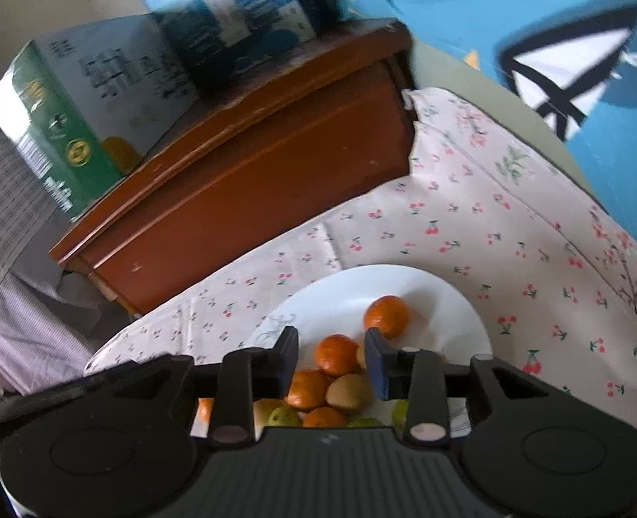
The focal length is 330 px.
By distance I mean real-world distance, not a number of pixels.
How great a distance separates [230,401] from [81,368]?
26.85 inches

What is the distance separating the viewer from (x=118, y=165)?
0.288 metres

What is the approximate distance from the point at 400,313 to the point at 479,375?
0.483 ft

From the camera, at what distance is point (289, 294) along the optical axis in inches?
12.75

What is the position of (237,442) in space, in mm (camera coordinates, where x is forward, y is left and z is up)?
(55, 15, -34)

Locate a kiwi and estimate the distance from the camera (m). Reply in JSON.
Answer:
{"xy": [349, 391], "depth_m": 0.200}

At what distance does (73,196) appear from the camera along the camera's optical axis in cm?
30.0

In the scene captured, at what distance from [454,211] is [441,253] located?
0.049 meters

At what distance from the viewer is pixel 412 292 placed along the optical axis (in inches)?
9.69

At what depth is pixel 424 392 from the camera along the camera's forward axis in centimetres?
7.1

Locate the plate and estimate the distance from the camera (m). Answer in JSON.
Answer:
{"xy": [356, 287], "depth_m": 0.277}

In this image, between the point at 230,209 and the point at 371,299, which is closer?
the point at 371,299

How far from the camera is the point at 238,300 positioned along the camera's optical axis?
0.352 meters

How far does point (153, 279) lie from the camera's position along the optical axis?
0.398 metres

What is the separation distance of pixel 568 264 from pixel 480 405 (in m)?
0.157

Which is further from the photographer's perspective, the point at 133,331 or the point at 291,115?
the point at 133,331

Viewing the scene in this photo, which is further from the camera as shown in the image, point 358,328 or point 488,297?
point 358,328

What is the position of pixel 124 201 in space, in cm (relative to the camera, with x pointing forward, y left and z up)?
(30.8, 20.5, 5.9)

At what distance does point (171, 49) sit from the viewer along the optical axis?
0.446 meters
